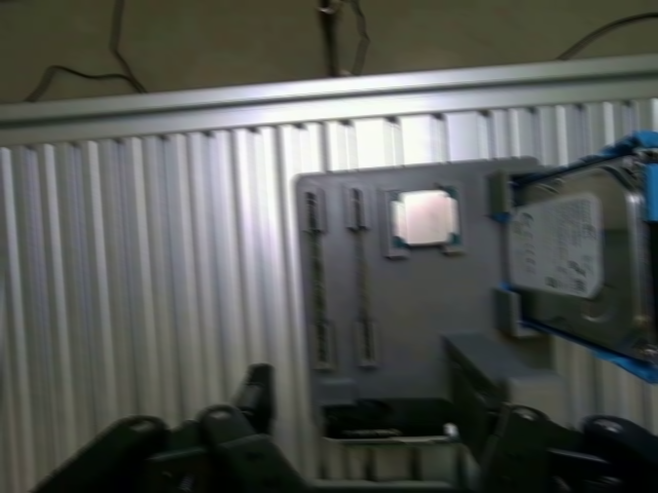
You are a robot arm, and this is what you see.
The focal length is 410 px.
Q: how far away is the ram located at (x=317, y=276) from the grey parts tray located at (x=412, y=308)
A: My estimate is 0.084 meters.
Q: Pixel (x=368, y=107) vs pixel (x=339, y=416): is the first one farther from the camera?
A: Yes
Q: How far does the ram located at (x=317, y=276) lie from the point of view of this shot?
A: Roughly 0.337 meters.
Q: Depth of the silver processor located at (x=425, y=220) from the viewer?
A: It's about 0.323 meters away.
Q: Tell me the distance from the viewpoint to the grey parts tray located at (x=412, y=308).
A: The depth is 0.337 meters.
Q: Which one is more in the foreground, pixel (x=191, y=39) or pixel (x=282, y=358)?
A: It's pixel (x=282, y=358).
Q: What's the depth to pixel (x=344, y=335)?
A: Roughly 0.338 meters.
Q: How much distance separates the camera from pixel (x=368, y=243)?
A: Around 0.337 meters.
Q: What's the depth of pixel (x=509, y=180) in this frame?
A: Close to 0.298 meters.
